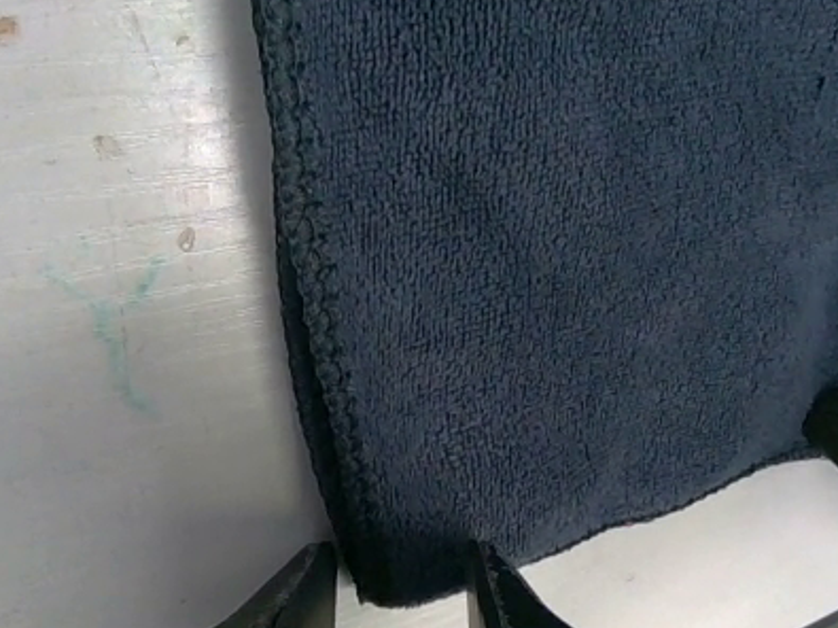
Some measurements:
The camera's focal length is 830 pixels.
how much to nudge the hand left or right for the dark slate-blue towel near <614, 155>
I need it in mm. 36 right
how far forward along the gripper's pointing direction is the dark slate-blue towel near <614, 155> relative to the finger tips
I need it in mm. Number only. 41
